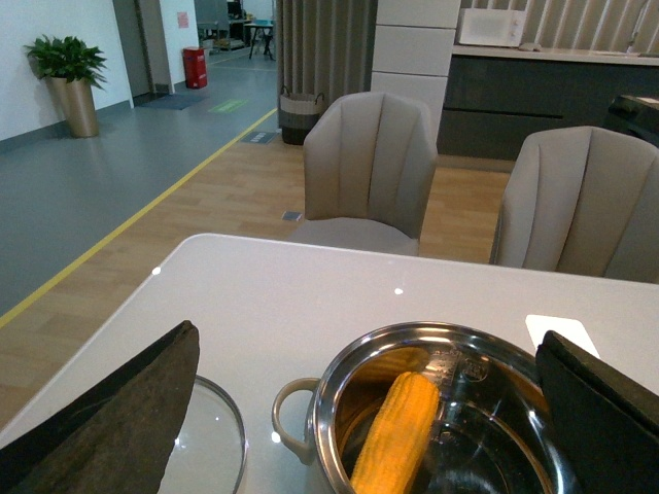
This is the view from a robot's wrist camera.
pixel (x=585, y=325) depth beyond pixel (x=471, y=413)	0.239 m
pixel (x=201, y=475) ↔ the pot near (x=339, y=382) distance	0.191 m
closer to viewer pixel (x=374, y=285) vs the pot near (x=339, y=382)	The pot near (x=339, y=382)
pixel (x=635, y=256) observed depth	1.043 m
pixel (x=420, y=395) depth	0.399 m
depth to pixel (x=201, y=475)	0.423 m
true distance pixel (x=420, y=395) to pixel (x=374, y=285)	0.343 m
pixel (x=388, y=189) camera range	1.459 m
